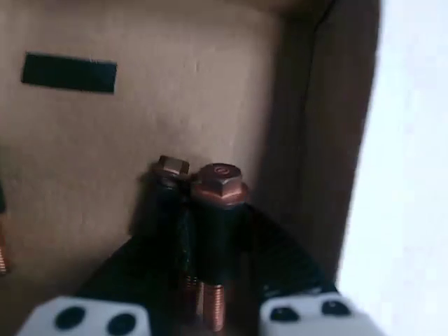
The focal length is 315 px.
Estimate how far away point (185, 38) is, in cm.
17.7
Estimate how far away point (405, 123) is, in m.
0.181
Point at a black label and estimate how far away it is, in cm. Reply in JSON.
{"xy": [68, 72], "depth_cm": 17.2}
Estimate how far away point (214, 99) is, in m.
0.174
